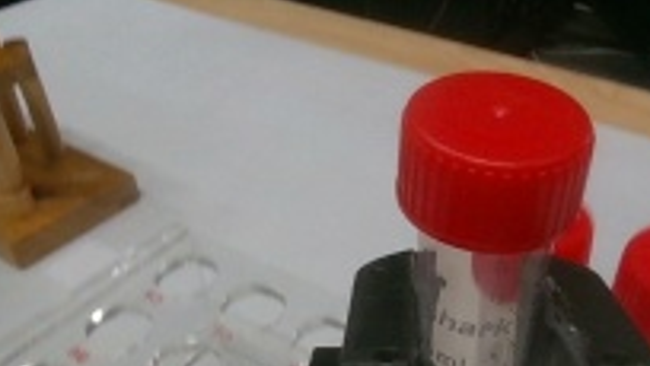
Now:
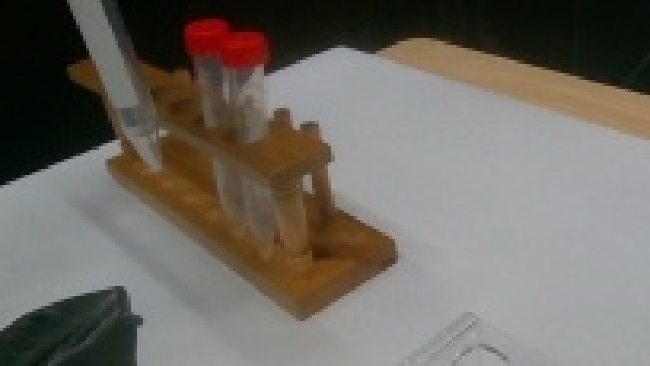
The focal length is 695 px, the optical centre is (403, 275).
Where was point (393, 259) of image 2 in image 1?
[134, 197]
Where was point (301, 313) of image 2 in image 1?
[18, 260]
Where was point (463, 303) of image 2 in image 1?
[212, 238]
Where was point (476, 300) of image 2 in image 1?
[226, 233]
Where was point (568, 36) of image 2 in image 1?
out of view
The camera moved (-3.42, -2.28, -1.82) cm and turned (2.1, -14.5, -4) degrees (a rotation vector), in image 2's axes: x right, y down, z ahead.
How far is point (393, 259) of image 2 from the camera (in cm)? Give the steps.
In image 1: (134, 197)
Lens distortion: small
Corrected for the turn = (134, 197) rotated by (-2.1, 14.5, 4) degrees = (327, 215)
Parallax in x = 327 - 393 = -66 px
Pixels from centre = 327 - 403 = -76 px
Depth = (focal length · move right - pixels from centre · move ahead) / parallax = (695 · (-3.42) - (-76) · (-1.82)) / (-66) = (-2376.9 - 138.32) / (-66) = -2515.22 / (-66) = 38.1 cm
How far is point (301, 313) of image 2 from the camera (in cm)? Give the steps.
In image 1: (18, 260)
Lens distortion: small
Corrected for the turn = (18, 260) rotated by (-2.1, 14.5, 4) degrees = (224, 267)
Parallax in x = 224 - 301 = -77 px
Pixels from centre = 224 - 403 = -179 px
Depth = (focal length · move right - pixels from centre · move ahead) / parallax = (695 · (-3.42) - (-179) · (-1.82)) / (-77) = (-2376.9 - 325.78) / (-77) = -2702.68 / (-77) = 35.1 cm
